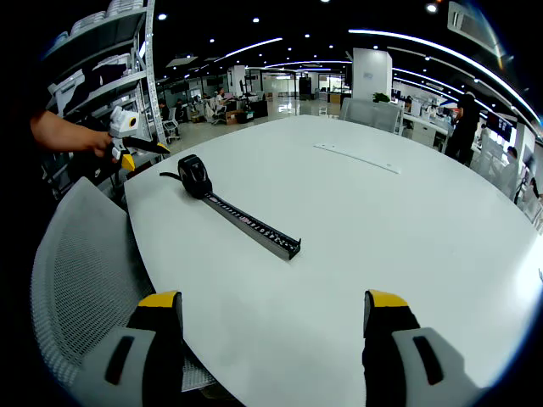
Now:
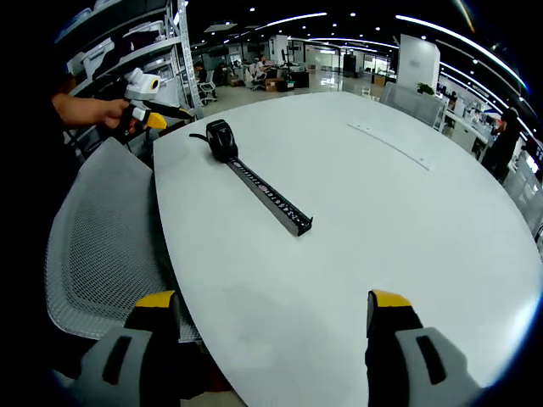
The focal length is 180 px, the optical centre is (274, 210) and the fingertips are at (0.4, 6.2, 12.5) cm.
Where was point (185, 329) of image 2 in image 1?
[189, 375]
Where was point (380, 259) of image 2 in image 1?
[369, 267]
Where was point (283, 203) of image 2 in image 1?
[268, 231]
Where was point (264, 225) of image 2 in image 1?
[251, 255]
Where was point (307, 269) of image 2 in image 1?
[305, 289]
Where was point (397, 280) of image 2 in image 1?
[390, 286]
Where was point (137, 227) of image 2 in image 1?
[121, 274]
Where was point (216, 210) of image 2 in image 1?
[200, 247]
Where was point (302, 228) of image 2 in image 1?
[292, 251]
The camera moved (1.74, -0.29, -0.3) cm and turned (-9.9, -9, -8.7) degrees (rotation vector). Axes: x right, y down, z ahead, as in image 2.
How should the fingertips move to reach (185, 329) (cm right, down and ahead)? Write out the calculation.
In image 1: (189, 375)
Lens distortion: too large to triangulate
Depth ≈ 15.3 cm
Right of the camera ≈ -10.1 cm
Down from the camera ≈ 13.6 cm
From the fingertips = (right, down, depth) − fingertips = (-10.1, 13.6, 15.3) − (0.4, 6.2, 12.5) = (-10.5, 7.4, 2.8) cm
Would the fingertips close on that exact spot? no
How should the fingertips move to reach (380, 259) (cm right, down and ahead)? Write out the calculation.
In image 1: (369, 267)
Lens distortion: too large to triangulate
Depth ≈ 20.5 cm
Right of the camera ≈ 14.3 cm
Down from the camera ≈ 6.7 cm
From the fingertips = (right, down, depth) − fingertips = (14.3, 6.7, 20.5) − (0.4, 6.2, 12.5) = (13.9, 0.5, 8.0) cm
Would the fingertips close on that exact spot? no
